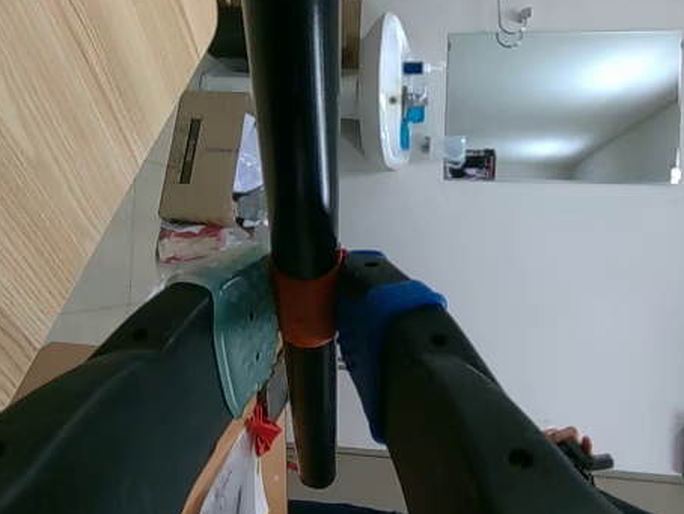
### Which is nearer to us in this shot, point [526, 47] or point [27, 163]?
point [27, 163]

